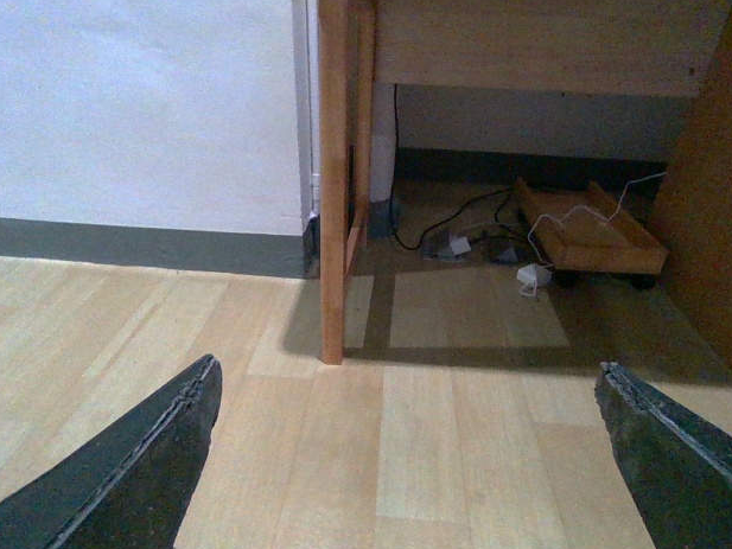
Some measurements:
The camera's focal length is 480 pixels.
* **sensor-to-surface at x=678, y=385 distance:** 0.82 metres
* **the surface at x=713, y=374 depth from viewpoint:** 0.85 metres
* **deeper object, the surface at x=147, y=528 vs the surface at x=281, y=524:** The surface at x=281, y=524
